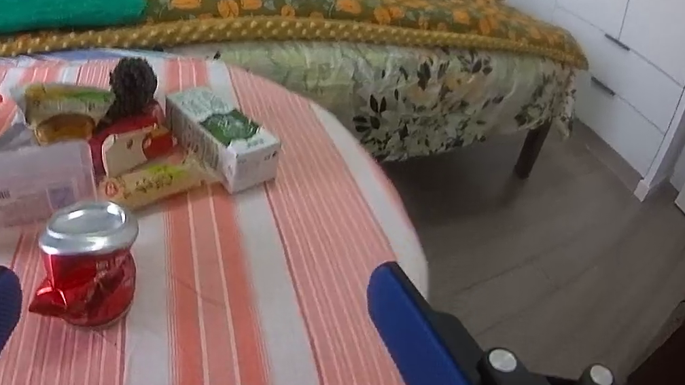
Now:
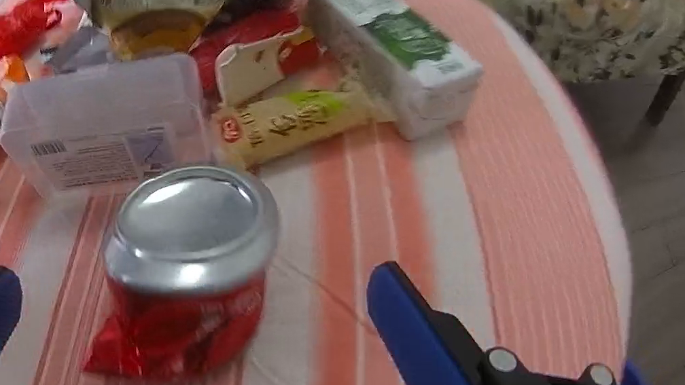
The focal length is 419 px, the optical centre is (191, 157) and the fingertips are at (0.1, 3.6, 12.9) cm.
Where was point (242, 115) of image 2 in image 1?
[119, 181]
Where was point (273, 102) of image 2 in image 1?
[139, 173]
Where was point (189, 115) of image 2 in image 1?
[86, 177]
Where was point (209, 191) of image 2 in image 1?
[99, 212]
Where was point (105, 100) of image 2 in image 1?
[34, 167]
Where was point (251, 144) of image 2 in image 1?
[123, 197]
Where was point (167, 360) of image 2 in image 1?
[78, 299]
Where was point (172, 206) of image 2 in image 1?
[78, 219]
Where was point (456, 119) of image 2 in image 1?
[268, 178]
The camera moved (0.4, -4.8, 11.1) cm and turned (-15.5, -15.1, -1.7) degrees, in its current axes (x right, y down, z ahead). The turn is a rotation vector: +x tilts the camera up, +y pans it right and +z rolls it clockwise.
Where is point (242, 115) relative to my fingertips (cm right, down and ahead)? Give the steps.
Match in image 1: (119, 181)
Lens distortion: small
Corrected for the turn = (119, 181) rotated by (15.5, 15.1, 1.7) degrees = (232, 65)
Shift in y = 65 - 115 = -50 px
Pixels from centre = 65 - 157 = -92 px
Depth = (focal length * move down - pixels from centre * move ahead) / shift = (419 * (-4.8) - (-92) * 11.1) / (-50) = (-2011.2 - (-1021.2)) / (-50) = -990 / (-50) = 19.8 cm
Right of the camera = (x - centre x) * depth / focal length = (242 - 191) * 19.8 / 419 = 2.4 cm
Down from the camera = (y - centre y) * depth / focal length = (115 - 157) * 19.8 / 419 = -2.0 cm
Offset = (right, down, depth) - fingertips = (2.4, -2.0, 19.8) - (0.1, 3.6, 12.9) = (2.3, -5.6, 6.9) cm
Between the fingers? no
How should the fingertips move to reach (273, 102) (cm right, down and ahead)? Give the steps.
Match in image 1: (139, 173)
Lens distortion: small
Corrected for the turn = (139, 173) rotated by (15.5, 15.1, 1.7) degrees = (252, 57)
Shift in y = 57 - 102 = -45 px
Pixels from centre = 57 - 157 = -100 px
Depth = (focal length * move down - pixels from centre * move ahead) / shift = (419 * (-4.8) - (-100) * 11.1) / (-45) = (-2011.2 - (-1110)) / (-45) = -901.2 / (-45) = 20.0 cm
Right of the camera = (x - centre x) * depth / focal length = (273 - 191) * 20.0 / 419 = 3.9 cm
Down from the camera = (y - centre y) * depth / focal length = (102 - 157) * 20.0 / 419 = -2.6 cm
Offset = (right, down, depth) - fingertips = (3.9, -2.6, 20.0) - (0.1, 3.6, 12.9) = (3.8, -6.2, 7.1) cm
Between the fingers? no
